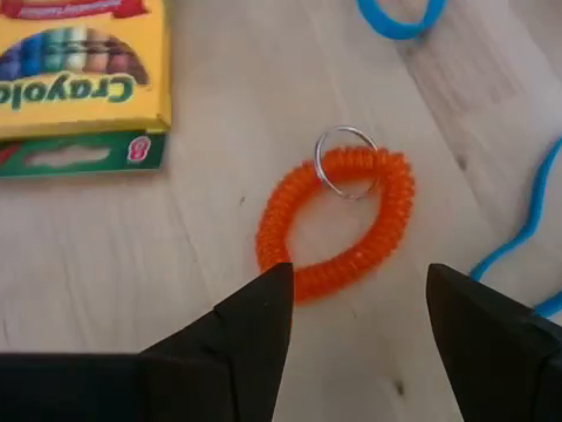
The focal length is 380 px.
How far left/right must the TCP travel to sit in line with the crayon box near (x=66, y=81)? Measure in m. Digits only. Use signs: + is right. -0.10
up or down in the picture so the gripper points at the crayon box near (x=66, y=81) up
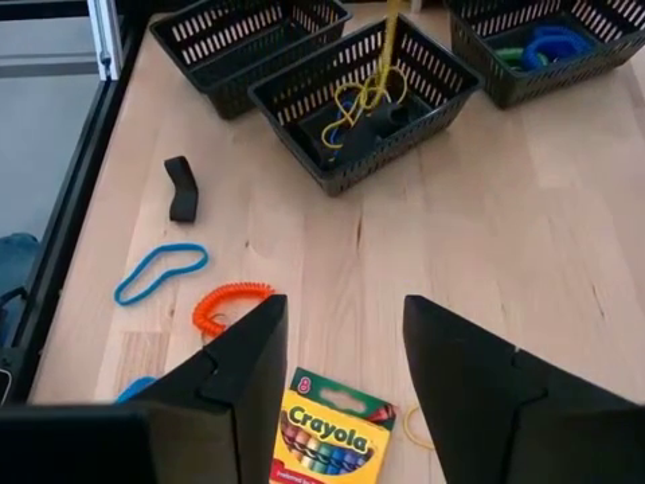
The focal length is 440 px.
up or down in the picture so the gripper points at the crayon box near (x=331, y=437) down
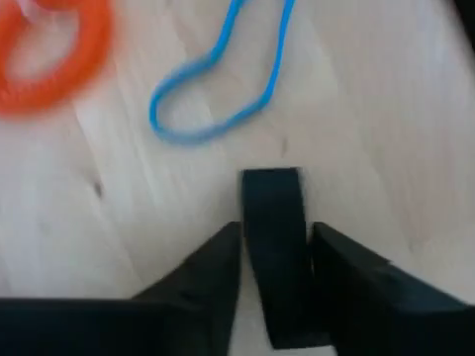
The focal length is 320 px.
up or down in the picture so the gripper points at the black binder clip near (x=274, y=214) up
